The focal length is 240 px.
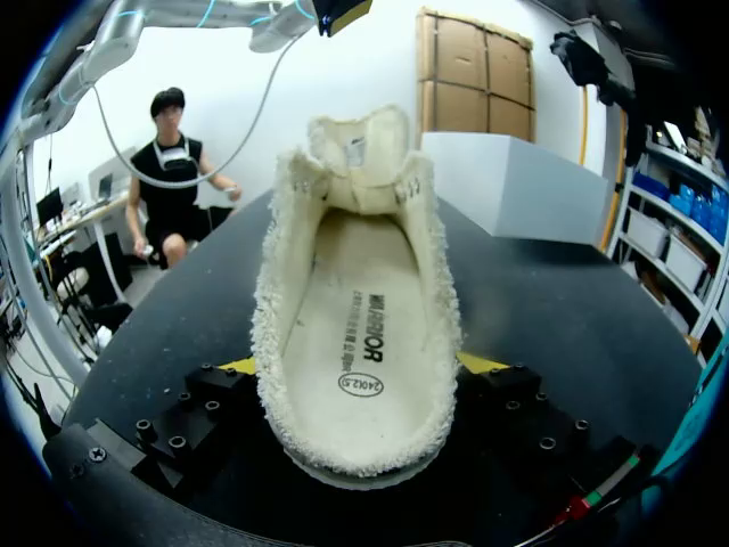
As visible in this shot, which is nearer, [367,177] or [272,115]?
[367,177]

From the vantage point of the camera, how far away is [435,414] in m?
0.066

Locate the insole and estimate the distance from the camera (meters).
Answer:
(354,331), 0.114 meters

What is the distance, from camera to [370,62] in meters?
1.066

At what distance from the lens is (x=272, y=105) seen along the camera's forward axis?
3.865ft

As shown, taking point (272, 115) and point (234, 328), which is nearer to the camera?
point (234, 328)

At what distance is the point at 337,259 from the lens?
161mm

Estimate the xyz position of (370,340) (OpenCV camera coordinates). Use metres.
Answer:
(0.003, 0.033, 0.109)

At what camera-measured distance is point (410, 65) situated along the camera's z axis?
42.22 inches

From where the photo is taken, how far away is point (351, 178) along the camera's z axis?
0.177 m

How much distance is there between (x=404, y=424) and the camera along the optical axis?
70 mm

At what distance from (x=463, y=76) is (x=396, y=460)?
5.274ft

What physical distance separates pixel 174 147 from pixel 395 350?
4.521 feet

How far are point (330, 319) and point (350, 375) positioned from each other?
0.034m

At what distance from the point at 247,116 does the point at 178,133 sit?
525 millimetres

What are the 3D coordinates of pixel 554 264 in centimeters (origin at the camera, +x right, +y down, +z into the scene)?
(24.3, -0.5, 23.8)

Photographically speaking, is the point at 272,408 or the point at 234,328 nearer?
the point at 272,408

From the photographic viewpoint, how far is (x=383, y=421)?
7.2cm
